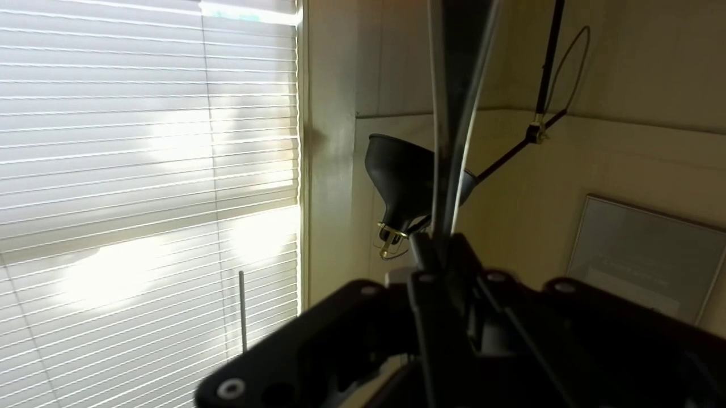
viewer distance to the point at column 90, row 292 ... 67 cm
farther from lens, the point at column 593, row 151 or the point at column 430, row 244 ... The point at column 593, row 151
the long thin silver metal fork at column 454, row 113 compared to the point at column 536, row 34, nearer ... The long thin silver metal fork at column 454, row 113
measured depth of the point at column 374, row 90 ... 91 cm
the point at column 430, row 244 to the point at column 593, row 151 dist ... 112 cm
